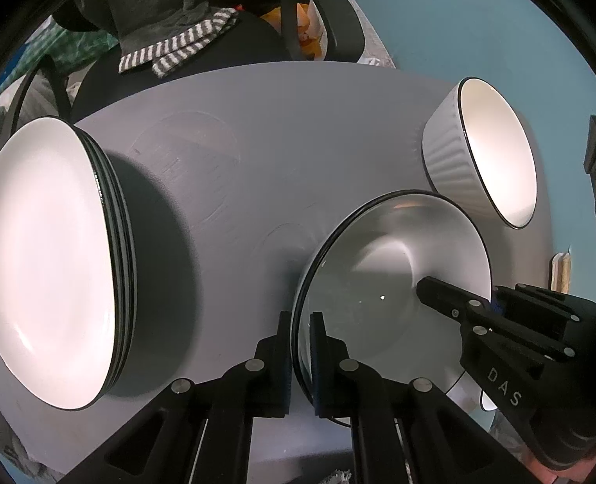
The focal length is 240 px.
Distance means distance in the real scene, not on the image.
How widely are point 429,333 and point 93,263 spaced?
0.21 metres

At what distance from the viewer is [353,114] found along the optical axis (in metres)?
0.14

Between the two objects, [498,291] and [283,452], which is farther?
[283,452]

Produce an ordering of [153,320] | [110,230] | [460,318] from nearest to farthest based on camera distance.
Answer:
[110,230], [460,318], [153,320]

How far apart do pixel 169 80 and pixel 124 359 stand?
1.448ft

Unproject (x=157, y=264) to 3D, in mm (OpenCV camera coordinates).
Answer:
(-83, 12, 122)

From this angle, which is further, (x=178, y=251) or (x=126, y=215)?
(x=178, y=251)

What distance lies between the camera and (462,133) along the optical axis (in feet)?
0.31

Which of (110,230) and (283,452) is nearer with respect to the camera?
(110,230)

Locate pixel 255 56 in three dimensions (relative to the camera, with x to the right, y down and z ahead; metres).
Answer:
(-0.077, -0.340, 0.334)

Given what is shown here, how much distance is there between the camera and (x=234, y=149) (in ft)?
0.42

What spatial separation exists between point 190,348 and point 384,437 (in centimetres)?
12.4

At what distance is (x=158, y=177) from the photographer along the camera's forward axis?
0.395 feet

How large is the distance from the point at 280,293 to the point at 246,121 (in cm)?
10.7

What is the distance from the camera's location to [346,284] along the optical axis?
13.6 cm

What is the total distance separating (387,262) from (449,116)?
0.324 feet

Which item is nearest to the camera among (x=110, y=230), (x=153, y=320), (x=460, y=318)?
(x=110, y=230)

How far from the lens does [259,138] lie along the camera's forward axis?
0.13 m

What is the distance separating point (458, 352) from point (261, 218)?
5.40 inches

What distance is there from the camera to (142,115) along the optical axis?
115 millimetres

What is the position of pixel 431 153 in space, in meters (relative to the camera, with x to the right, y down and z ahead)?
(0.089, -0.060, 0.134)

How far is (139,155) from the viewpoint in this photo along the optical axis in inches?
4.59

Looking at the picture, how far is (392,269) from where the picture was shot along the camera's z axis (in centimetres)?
13.9
